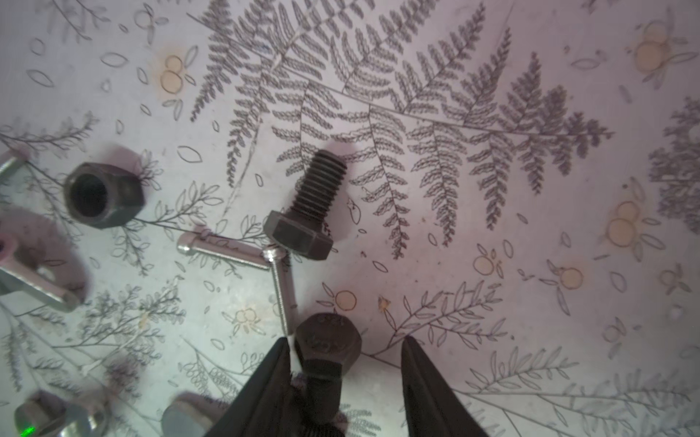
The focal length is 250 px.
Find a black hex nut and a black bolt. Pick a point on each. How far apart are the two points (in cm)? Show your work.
Black hex nut: at (103, 193), depth ≈ 9.8 cm
Black bolt: at (295, 228), depth ≈ 7.9 cm
Offset in the image plane ≈ 8.2 cm
Depth offset = 9.8 - 7.9 = 1.9 cm
Total distance = √(offset in the image plane² + depth offset²) = √(8.2² + 1.9²) = 8.4 cm
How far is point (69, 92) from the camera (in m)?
0.10
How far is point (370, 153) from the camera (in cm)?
9.7
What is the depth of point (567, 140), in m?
0.09
